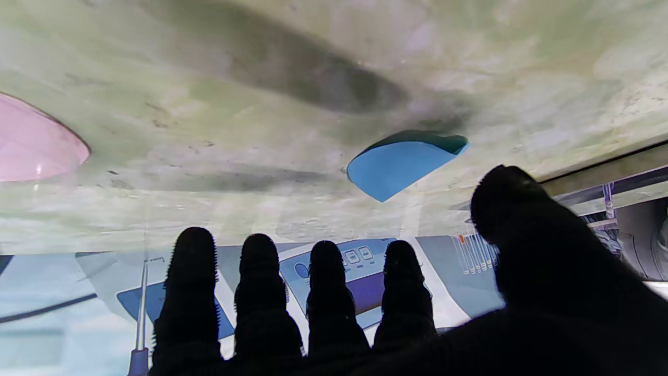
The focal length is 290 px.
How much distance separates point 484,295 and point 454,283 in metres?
0.134

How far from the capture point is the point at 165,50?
0.080 m

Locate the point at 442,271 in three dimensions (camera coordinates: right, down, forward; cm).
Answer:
(28.5, 21.5, 73.8)

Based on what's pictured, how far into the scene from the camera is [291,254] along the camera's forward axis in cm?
52.5

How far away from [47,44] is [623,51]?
7.58 inches

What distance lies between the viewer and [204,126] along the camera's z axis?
117 millimetres

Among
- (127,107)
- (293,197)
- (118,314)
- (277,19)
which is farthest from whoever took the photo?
(118,314)

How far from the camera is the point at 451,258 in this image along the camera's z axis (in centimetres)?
78.6

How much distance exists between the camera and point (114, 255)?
15.39 inches

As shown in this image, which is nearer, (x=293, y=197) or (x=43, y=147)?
(x=43, y=147)

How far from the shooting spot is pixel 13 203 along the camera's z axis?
0.162 meters

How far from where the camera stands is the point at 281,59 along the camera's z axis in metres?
0.089

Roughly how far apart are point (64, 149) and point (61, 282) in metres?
0.357

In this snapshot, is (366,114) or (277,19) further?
(366,114)

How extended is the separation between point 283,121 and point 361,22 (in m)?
0.054

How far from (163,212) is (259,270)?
13.7 cm

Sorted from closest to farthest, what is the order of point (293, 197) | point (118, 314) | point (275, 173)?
point (275, 173)
point (293, 197)
point (118, 314)

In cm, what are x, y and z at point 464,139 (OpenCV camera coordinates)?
(7.8, -2.9, 16.8)

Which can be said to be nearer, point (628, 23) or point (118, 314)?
point (628, 23)

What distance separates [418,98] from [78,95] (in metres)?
0.122

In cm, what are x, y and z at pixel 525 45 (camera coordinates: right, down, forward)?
(6.7, -5.0, 9.8)

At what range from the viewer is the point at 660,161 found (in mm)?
227

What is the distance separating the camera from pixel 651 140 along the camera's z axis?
220 mm
